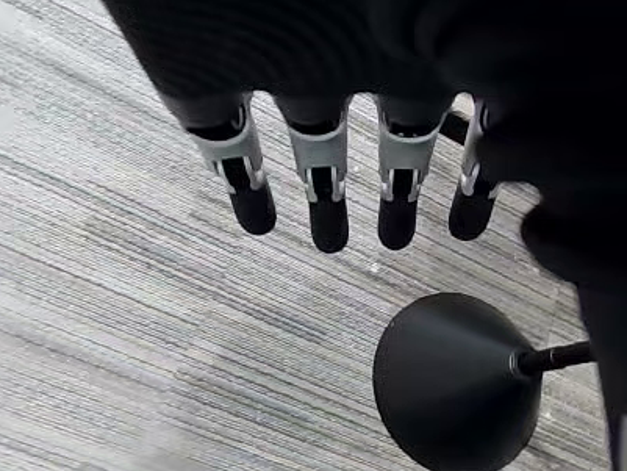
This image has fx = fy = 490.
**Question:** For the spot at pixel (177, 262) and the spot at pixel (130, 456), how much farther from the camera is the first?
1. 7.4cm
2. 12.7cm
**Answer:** 1

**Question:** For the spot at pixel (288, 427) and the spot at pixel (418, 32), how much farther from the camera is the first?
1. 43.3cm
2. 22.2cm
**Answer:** 1

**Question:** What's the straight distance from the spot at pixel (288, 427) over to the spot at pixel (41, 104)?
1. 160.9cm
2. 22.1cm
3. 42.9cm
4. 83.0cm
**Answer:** 3

